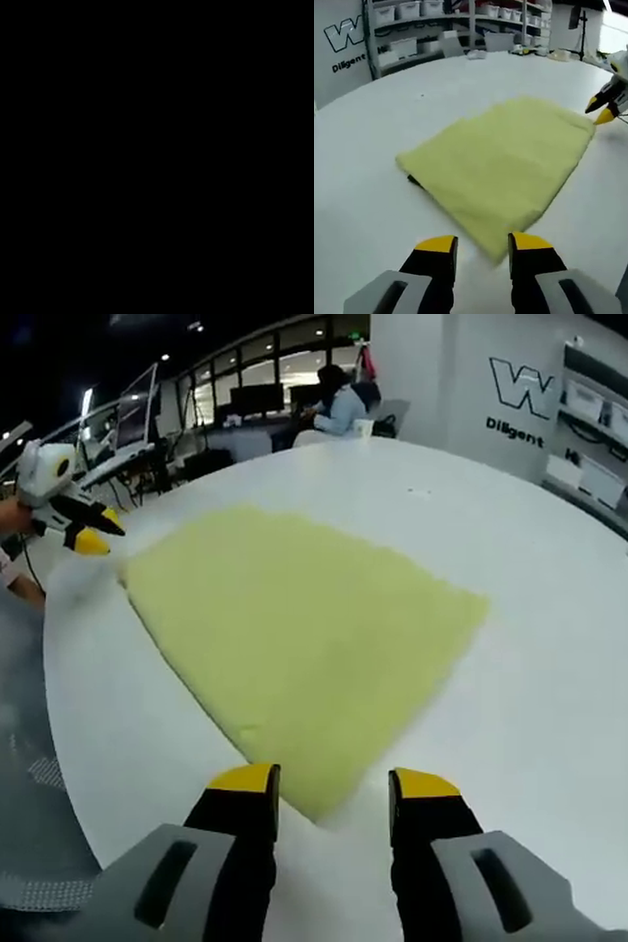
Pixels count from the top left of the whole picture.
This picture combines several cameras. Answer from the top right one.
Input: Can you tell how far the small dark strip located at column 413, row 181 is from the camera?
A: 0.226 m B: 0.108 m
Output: A
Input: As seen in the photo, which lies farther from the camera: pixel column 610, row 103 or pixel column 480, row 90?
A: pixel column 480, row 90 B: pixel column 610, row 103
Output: A
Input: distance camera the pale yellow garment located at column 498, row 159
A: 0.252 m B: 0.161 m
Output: A
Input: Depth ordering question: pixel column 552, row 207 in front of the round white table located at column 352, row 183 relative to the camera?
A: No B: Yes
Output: B
